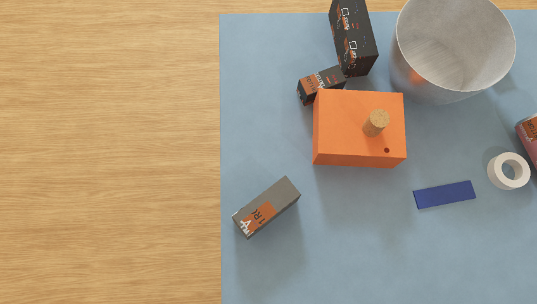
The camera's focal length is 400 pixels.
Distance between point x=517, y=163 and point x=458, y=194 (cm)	10 centimeters
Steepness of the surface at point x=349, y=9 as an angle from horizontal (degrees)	0°
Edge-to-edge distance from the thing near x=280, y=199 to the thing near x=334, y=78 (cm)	13 centimeters
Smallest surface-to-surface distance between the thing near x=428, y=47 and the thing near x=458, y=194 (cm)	12 centimeters
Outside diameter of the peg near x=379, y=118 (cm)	3 centimeters
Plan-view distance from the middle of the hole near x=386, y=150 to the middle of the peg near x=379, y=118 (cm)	4 centimeters
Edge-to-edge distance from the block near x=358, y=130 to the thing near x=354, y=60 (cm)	5 centimeters
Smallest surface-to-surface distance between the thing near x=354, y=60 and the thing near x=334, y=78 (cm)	1 centimeter
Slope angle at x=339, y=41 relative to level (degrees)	90°
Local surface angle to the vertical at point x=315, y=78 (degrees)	90°
